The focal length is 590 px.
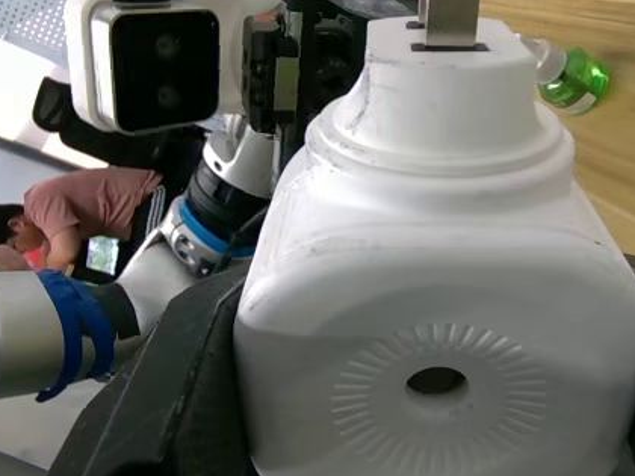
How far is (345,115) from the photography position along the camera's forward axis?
81 millimetres

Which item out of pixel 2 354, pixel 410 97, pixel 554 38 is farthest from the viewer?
pixel 554 38

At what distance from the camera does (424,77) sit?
0.068 metres

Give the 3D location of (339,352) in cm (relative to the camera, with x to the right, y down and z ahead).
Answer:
(0.3, 1.5, 7.6)

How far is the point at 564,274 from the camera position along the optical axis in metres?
0.067

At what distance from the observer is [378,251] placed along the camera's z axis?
0.069 meters

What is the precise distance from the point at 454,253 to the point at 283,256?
0.021 meters

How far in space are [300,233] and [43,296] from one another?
0.292 metres

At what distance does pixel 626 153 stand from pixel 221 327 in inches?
14.58

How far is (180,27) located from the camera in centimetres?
19.8

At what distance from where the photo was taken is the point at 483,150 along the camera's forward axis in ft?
0.233

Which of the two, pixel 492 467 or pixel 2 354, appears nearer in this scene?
pixel 492 467

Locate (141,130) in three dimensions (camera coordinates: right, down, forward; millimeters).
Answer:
(-58, -36, 201)

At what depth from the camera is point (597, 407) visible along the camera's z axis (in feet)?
0.253

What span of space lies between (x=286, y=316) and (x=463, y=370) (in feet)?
0.081

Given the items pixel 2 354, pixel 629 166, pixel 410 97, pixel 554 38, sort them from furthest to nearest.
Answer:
pixel 554 38 → pixel 629 166 → pixel 2 354 → pixel 410 97

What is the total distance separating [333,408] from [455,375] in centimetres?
1.8

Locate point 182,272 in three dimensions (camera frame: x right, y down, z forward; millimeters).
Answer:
(-81, 21, 367)

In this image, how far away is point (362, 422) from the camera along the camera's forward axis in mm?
83

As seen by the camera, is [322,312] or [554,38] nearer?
[322,312]

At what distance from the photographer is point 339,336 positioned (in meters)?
0.074

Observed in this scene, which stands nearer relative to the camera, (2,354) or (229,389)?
(229,389)

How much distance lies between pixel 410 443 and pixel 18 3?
1.381 meters
